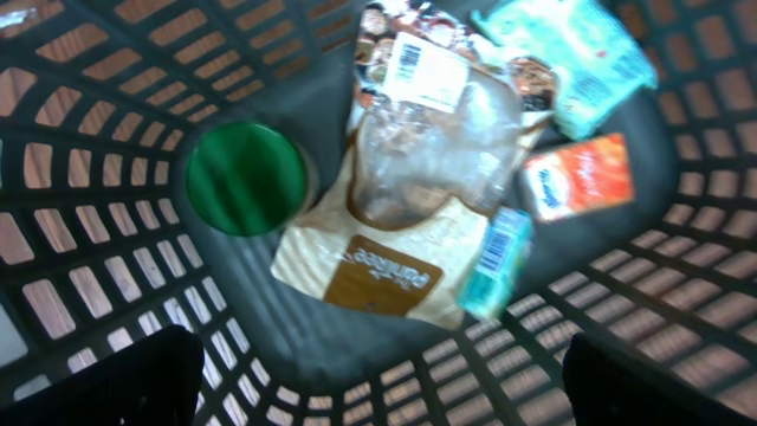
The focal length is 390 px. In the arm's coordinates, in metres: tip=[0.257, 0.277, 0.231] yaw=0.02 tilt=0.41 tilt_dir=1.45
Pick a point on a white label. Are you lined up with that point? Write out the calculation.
White label: pixel (427, 72)
Where the gripper would land: (363, 250)
Offset right in the image ~ 0.041 m
Offset up in the image ~ 0.118 m
Image right, in the arm's axes = (cos(yaw), sin(yaw)) = (cos(0.02), sin(0.02)) = (1.000, 0.020)
Image up, in the arm's axes = (-sin(yaw), cos(yaw)) = (-0.020, 1.000)
Move = offset right * image right + offset up * image up = 0.041 * (1.000, 0.020) + 0.118 * (-0.020, 1.000) = (0.039, 0.119) m
New position = tip + move = (0.257, 0.277) + (0.039, 0.119) = (0.296, 0.396) m
Length of the move = sqrt(0.039**2 + 0.119**2) = 0.125 m
Lined up (within 0.02 m)? 0.125 >= 0.02, so no
